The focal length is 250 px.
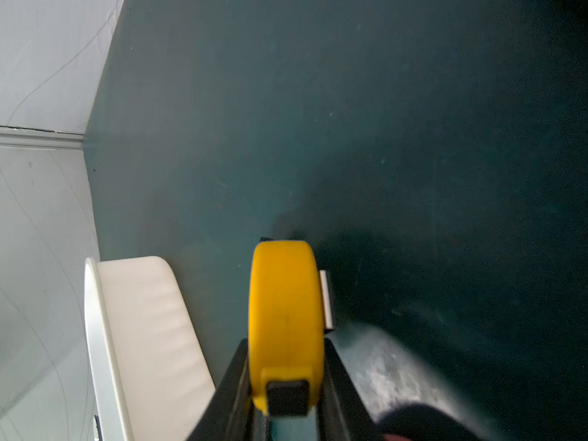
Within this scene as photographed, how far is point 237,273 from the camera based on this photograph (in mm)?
169

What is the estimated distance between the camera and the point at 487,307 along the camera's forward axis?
0.264 feet

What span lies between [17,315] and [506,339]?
2.560ft

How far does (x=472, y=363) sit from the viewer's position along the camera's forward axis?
84 mm

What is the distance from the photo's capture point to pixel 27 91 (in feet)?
1.349

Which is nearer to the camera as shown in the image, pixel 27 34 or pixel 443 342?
pixel 443 342

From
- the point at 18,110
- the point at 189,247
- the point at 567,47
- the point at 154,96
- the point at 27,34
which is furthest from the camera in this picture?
the point at 18,110

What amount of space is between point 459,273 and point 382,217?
0.030 metres

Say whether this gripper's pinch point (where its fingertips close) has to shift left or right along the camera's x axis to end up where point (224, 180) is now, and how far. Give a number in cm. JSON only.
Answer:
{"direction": "left", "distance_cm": 4.8}

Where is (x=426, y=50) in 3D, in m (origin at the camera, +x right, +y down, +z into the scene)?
(0.044, -0.053, 0.085)

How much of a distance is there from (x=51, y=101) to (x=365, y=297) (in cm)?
65.7

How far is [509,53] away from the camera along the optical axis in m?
0.072

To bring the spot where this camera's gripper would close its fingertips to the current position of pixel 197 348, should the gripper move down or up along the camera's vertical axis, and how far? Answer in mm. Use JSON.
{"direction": "down", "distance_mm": 57}

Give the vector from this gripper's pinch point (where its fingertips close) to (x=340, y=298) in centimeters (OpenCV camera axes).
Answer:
(2.3, -1.6, 2.0)

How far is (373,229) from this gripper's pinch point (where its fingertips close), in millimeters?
58

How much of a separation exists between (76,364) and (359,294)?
75.3cm

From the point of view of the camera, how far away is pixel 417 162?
0.090 meters

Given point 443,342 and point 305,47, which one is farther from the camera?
point 305,47

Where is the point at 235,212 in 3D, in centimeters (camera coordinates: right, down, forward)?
(-4.0, -0.5, 16.5)

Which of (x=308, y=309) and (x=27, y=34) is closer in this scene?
(x=308, y=309)

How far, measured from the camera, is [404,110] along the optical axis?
9.1 centimetres

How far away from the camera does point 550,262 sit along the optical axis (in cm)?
7.1

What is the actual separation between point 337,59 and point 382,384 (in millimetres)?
128

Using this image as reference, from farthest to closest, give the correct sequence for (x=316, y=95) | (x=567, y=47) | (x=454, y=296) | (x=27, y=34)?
(x=27, y=34) → (x=316, y=95) → (x=454, y=296) → (x=567, y=47)

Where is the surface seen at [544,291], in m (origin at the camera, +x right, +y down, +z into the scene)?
(0.067, 0.018, 0.072)

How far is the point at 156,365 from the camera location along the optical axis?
19.5cm

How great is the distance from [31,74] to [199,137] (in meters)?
0.447
